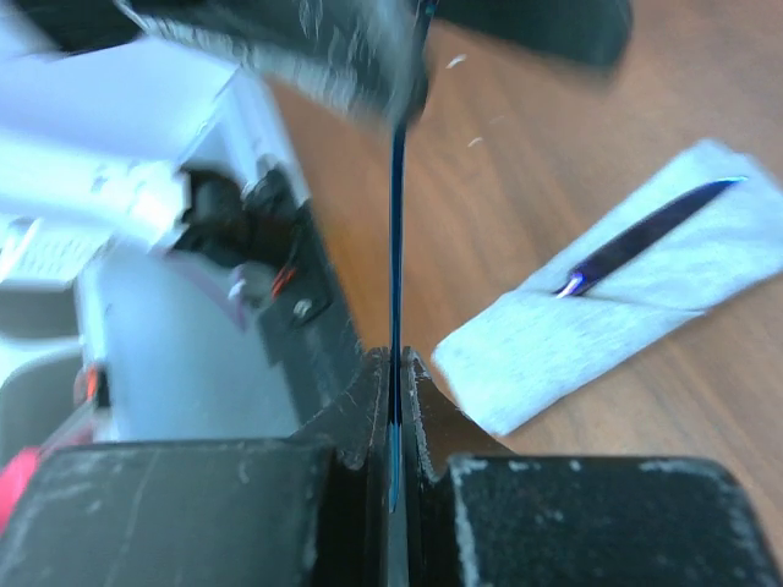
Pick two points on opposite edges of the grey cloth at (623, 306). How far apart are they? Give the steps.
True size ≈ 8.8 cm
Edge pixels: (582, 235), (647, 345)
Size in pixels = √((647 - 582)² + (345 - 235)²) = 128 px
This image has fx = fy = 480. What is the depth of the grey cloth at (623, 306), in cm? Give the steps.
Depth = focal length · true size / size in pixels = 480 · 8.8 / 128 = 33.0 cm
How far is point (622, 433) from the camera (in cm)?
32.9
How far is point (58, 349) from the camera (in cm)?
93.6
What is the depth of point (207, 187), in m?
0.435
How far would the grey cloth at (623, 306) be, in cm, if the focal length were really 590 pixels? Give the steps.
Depth = focal length · true size / size in pixels = 590 · 8.8 / 128 = 40.6 cm
